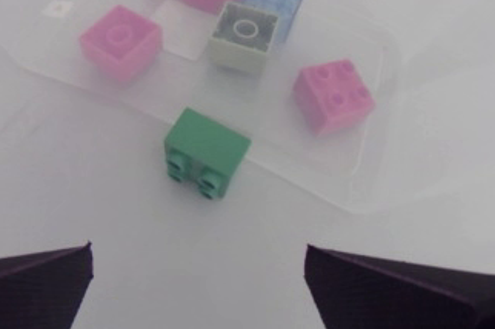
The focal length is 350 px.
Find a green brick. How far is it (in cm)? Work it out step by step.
Position in the image: (205, 151)
Opposite edges: (166, 135), (235, 171)
Size in pixels = sqrt((235 - 166)^2 + (171 - 135)^2) = 78 px
True size: about 3.2 cm
Depth = focal length * true size / size in pixels = 350 * 3.2 / 78 = 14.4 cm
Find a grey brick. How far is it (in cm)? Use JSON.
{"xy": [242, 36], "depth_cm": 17.4}
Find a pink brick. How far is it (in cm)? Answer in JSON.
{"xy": [331, 93], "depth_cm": 16.7}
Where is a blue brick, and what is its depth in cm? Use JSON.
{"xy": [274, 0], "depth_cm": 18.6}
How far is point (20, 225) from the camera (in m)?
0.155
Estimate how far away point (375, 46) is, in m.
0.207
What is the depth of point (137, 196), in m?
0.164
